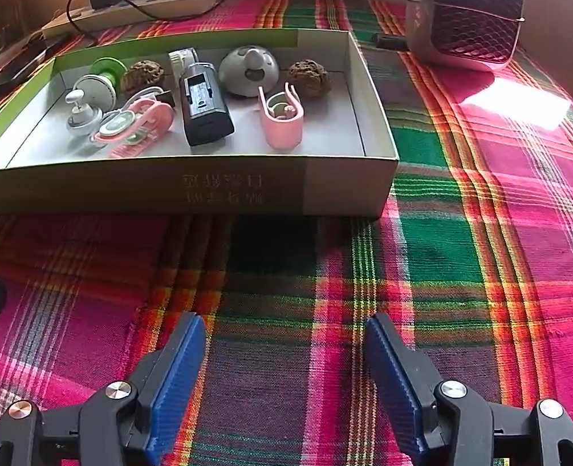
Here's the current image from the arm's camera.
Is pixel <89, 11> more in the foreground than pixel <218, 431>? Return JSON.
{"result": false}
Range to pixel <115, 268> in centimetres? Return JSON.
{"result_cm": 14.1}
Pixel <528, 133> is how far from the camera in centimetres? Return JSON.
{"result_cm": 21.7}
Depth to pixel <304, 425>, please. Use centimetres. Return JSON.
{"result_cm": 10.5}
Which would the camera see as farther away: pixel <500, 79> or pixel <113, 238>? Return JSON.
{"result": "pixel <500, 79>"}
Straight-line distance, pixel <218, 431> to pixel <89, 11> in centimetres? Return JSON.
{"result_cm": 52.9}
